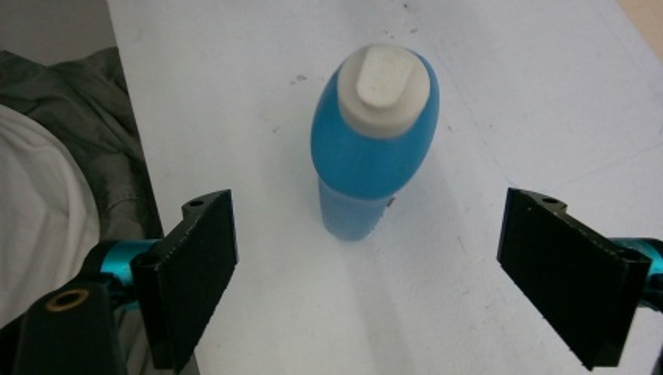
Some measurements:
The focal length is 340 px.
Q1. Pixel (468, 88) is how far from the bottle at pixel (376, 149), in millimeters? No need to be exact. Tell me briefly.
A1. It comes to 247 millimetres.

Q2. Kindly provide the distance between pixel (569, 94) and pixel (96, 88). (in millimeters) No need to be exact. Tell me briefly.
A2. 503 millimetres or so.

Q3. Is the bottle at pixel (376, 149) at less than 300 millimetres from the camera?
A3. Yes

Q4. At what distance from the camera does pixel (30, 189) appear, in millimeters? No need to be exact. Tell me briefly.
A4. The camera is 295 millimetres from pixel (30, 189).

Q5. Checking: how far is pixel (96, 88) from my camera right now, in millimeters? No need to be exact. Tell me briefly.
A5. Looks like 385 millimetres.

Q6. Does the camera see pixel (180, 325) from a shorter distance than pixel (569, 94)?
A6. Yes

Q7. Say how far pixel (30, 189) is from pixel (180, 325). (in millimeters) No need to be exact. Tell me briefly.
A7. Roughly 324 millimetres.

Q8. Give the depth of pixel (91, 164) relative to the camera. (in millimeters) No need to be exact. Tell me briefly.
A8. It's about 367 millimetres away.

